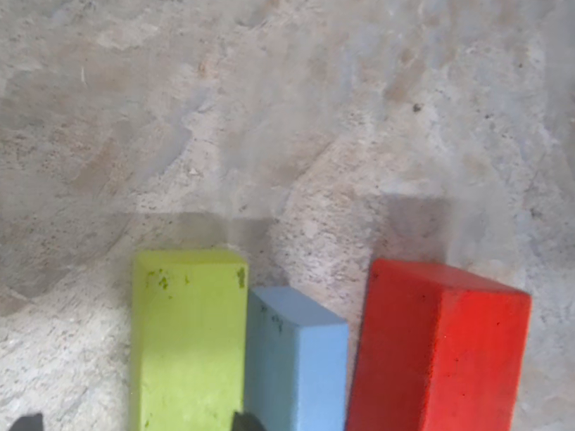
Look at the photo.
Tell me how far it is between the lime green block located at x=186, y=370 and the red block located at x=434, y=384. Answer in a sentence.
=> The estimated distance from the red block located at x=434, y=384 to the lime green block located at x=186, y=370 is 6.7 centimetres.
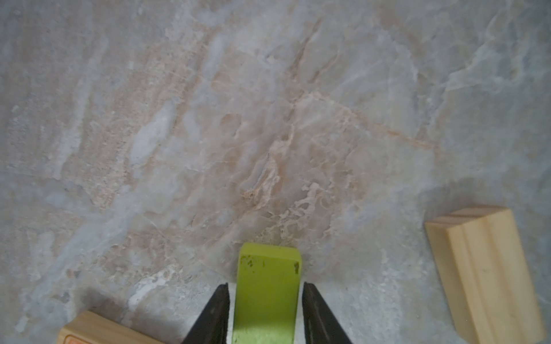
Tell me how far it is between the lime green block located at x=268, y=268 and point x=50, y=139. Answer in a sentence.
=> The estimated distance from point x=50, y=139 to the lime green block located at x=268, y=268 is 13.9 centimetres.
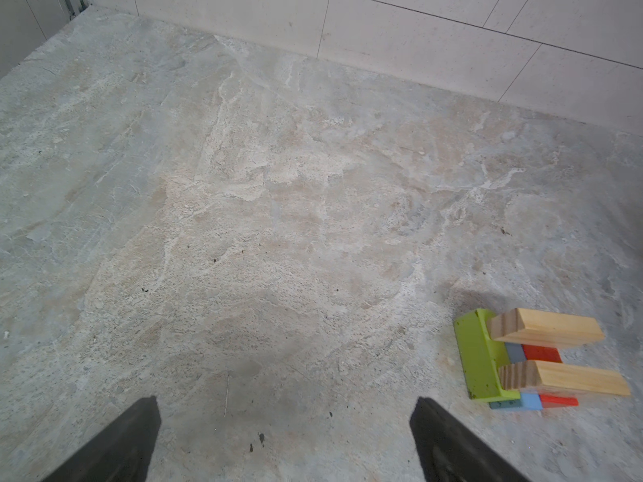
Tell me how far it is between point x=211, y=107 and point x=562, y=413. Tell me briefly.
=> The estimated distance from point x=562, y=413 to point x=211, y=107 is 44.7 centimetres.
